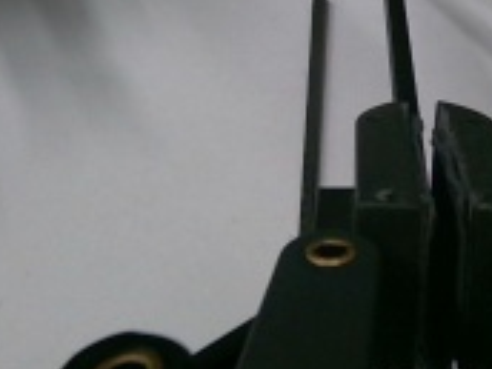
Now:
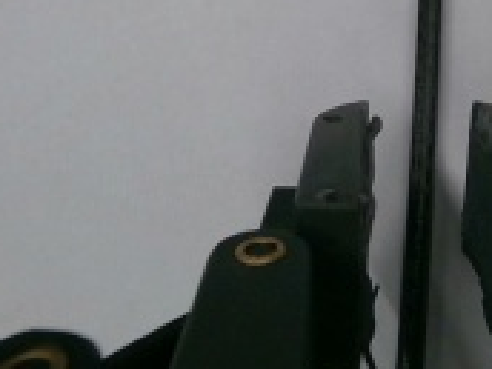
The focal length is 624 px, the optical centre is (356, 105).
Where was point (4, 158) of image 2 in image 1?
out of view
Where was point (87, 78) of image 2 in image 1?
[85, 321]
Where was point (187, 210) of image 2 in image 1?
out of view
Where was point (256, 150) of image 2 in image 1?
hidden
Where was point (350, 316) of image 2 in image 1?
on the gripper
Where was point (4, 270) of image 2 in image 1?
out of view
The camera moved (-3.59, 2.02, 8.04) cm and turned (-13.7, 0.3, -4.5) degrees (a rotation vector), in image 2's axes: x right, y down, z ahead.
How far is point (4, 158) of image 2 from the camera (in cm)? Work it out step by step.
In image 1: out of view, so can't triangulate
Estimated depth ≈ 13.5 cm
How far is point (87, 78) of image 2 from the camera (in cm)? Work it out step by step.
In image 1: (85, 321)
Lens distortion: small
Without the rotation = (85, 321) rotated by (13.7, -0.3, 4.5) degrees = (84, 144)
Shift in y = 144 − 78 = 66 px
Pixels from centre = 144 − 105 = 39 px
Depth = (focal length × move down − pixels from centre × move ahead) / shift = (624 × 2.02 − 39 × 8.04) / 66 = (1260.48 − 313.56) / 66 = 946.92 / 66 = 14.3 cm
